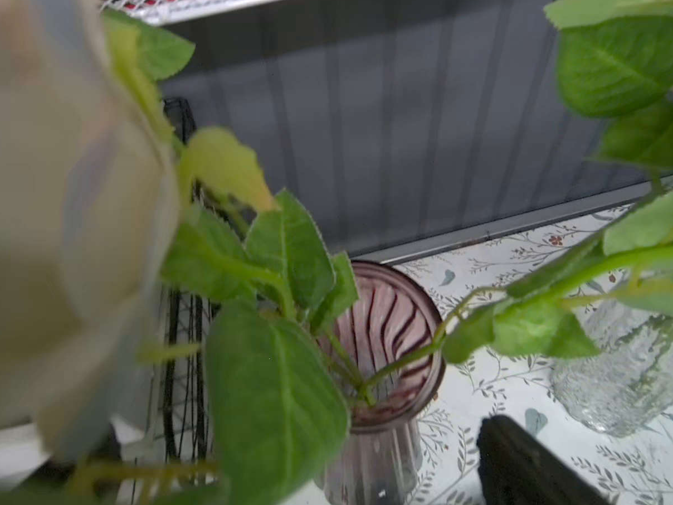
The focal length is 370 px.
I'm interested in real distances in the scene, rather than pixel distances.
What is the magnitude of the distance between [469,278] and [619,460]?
0.201 m

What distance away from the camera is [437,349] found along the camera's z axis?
0.202 metres

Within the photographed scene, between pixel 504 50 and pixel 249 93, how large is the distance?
0.259 m

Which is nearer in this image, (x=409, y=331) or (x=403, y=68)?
(x=409, y=331)

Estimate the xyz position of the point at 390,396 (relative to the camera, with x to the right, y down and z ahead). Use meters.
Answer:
(0.027, 0.069, 0.204)

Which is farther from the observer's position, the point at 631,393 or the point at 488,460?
the point at 631,393

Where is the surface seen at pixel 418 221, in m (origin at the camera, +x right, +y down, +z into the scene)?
(0.109, -0.042, 0.530)

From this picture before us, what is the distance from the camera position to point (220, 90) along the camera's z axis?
34.6 centimetres

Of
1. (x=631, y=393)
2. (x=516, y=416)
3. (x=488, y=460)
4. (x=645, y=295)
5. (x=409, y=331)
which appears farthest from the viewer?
(x=516, y=416)

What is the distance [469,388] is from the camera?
410 millimetres

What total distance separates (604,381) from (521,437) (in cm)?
31.4

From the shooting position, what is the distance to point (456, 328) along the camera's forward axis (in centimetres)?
18.4

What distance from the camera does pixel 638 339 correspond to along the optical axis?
29.9cm

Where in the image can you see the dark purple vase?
(383,352)

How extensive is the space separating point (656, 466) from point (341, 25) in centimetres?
44.8

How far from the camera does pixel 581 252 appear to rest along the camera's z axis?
144 millimetres

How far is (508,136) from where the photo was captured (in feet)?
1.523

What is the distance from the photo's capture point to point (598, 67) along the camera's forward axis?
14.2cm
